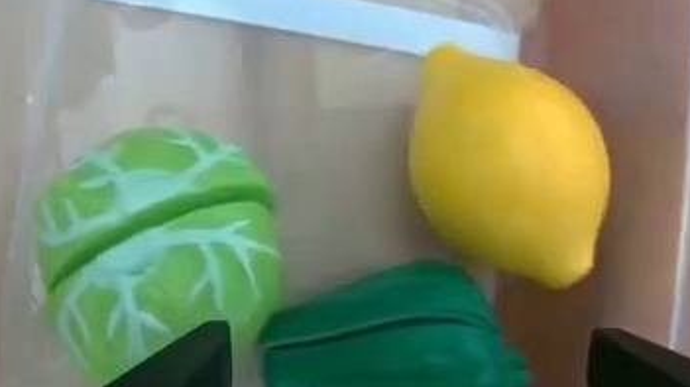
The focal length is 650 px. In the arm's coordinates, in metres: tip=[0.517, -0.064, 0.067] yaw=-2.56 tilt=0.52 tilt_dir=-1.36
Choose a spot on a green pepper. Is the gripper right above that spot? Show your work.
Green pepper: pixel (398, 378)
Where the gripper would land: (384, 351)
Error right in the image ≈ 0.003 m
Error up in the image ≈ -0.005 m
Image right, in the arm's axes = (cos(yaw), sin(yaw)) = (cos(-2.56), sin(-2.56)) = (-0.836, -0.549)
Image up, in the arm's axes = (-sin(yaw), cos(yaw)) = (0.549, -0.836)
Move = error right × image right + error up × image up = 0.003 × (-0.836, -0.549) + (-0.005) × (0.549, -0.836) = (-0.005, 0.003) m
Target = tip + move = (0.517, -0.064) + (-0.005, 0.003) = (0.512, -0.061) m
Distance to move = √((-0.005)² + 0.003²) = 0.006 m
Lined up (within 0.02 m)? 0.006 < 0.02, so yes
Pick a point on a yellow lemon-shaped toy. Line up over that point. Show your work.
Yellow lemon-shaped toy: pixel (506, 144)
Where the gripper would land: (384, 351)
Error right in the image ≈ 0.027 m
Error up in the image ≈ 0.042 m
Image right, in the arm's axes = (cos(yaw), sin(yaw)) = (cos(-2.56), sin(-2.56)) = (-0.836, -0.549)
Image up, in the arm's axes = (-sin(yaw), cos(yaw)) = (0.549, -0.836)
Move = error right × image right + error up × image up = 0.027 × (-0.836, -0.549) + 0.042 × (0.549, -0.836) = (0.000, -0.050) m
Target = tip + move = (0.517, -0.064) + (0.000, -0.050) = (0.517, -0.114) m
Distance to move = √(0.000² + (-0.050)²) = 0.050 m
Already lined up (within 0.02 m)? 0.050 ≥ 0.02, so no
